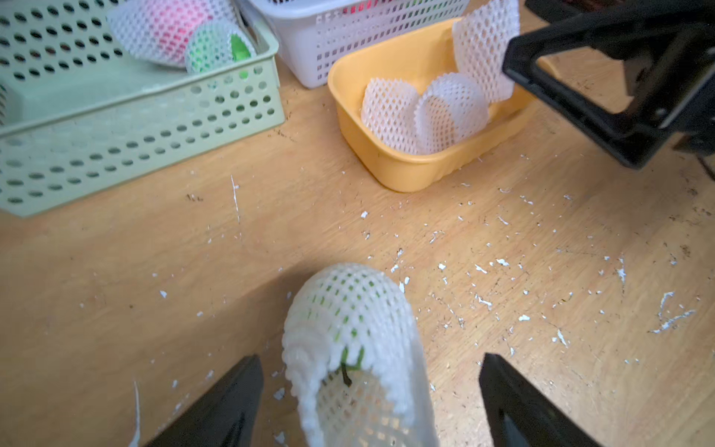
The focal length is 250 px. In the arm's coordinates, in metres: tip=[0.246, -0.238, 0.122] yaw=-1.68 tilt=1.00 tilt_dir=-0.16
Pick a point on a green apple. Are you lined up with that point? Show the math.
Green apple: pixel (353, 357)
Where the gripper would land if lowered straight down: (363, 370)
Offset right in the image ≈ -0.006 m
Offset up in the image ≈ 0.005 m
Image right, in the arm's axes = (cos(yaw), sin(yaw)) = (cos(-1.68), sin(-1.68)) = (-0.109, -0.994)
Image up, in the arm's axes = (-sin(yaw), cos(yaw)) = (0.994, -0.109)
Move = offset right * image right + offset up * image up = -0.006 * (-0.109, -0.994) + 0.005 * (0.994, -0.109) = (0.006, 0.005) m
Goal = tip + move = (0.246, -0.238) + (0.006, 0.005) = (0.252, -0.233) m
Length of the move = sqrt(0.006^2 + 0.005^2) = 0.008 m
Lined up (within 0.02 m)? 0.008 < 0.02, so yes
